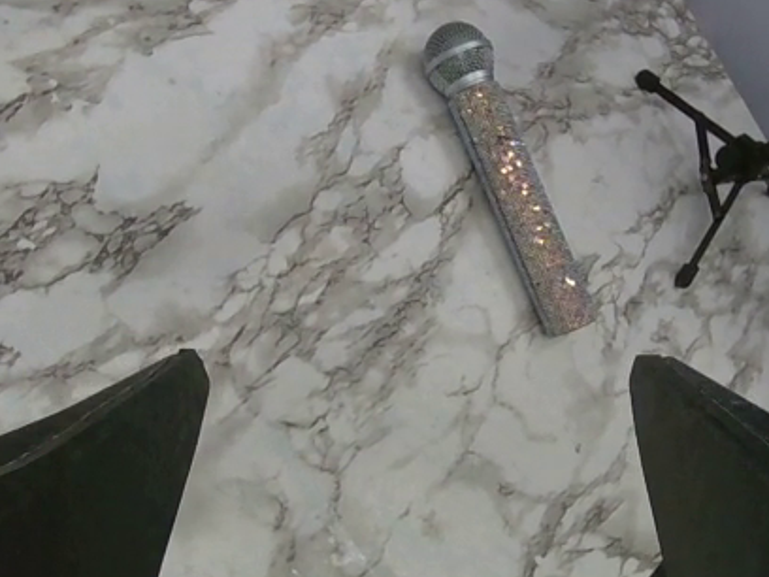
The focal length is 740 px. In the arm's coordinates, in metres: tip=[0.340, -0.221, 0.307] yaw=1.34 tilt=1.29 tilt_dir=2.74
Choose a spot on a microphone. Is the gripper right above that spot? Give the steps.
Microphone: pixel (458, 55)
Where the gripper would land: (161, 491)
Offset right in the picture ≈ 0.145 m
Offset up in the picture ≈ 0.292 m
Picture right, in the arm's axes = (cos(yaw), sin(yaw)) = (cos(1.34), sin(1.34)) = (0.229, 0.973)
Picture up, in the arm's axes = (-sin(yaw), cos(yaw)) = (-0.973, 0.229)
Move = offset right · picture right + offset up · picture up = 0.145 · (0.229, 0.973) + 0.292 · (-0.973, 0.229) = (-0.251, 0.208) m
Goal = tip + move = (0.340, -0.221) + (-0.251, 0.208) = (0.089, -0.013) m
Distance to move = √((-0.251)² + 0.208²) = 0.326 m
Lined up (within 0.02 m)? 0.326 ≥ 0.02, so no
